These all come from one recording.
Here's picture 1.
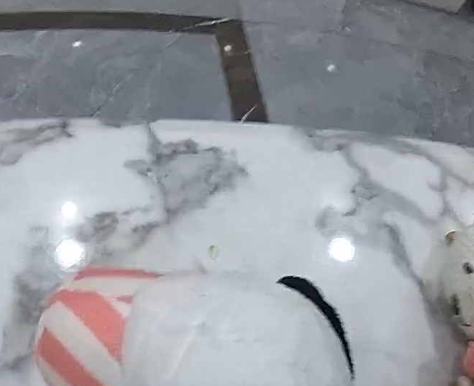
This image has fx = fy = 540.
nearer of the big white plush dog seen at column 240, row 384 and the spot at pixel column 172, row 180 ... big white plush dog seen at column 240, row 384
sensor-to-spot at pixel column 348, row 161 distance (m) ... 0.305
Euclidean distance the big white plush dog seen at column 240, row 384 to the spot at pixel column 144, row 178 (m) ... 0.143
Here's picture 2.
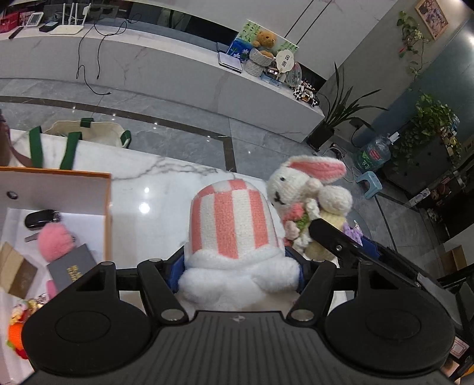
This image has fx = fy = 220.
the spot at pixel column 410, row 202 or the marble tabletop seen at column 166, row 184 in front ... marble tabletop seen at column 166, row 184
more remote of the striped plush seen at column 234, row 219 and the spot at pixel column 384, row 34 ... spot at pixel column 384, row 34
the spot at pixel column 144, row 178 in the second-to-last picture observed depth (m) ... 0.264
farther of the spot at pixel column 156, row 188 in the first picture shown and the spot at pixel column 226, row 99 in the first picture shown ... spot at pixel column 226, row 99 in the first picture shown
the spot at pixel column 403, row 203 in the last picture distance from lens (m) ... 2.443
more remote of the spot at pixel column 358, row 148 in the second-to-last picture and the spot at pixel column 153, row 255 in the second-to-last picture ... spot at pixel column 358, row 148 in the second-to-last picture
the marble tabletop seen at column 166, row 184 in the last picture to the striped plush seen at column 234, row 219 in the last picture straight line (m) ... 0.334
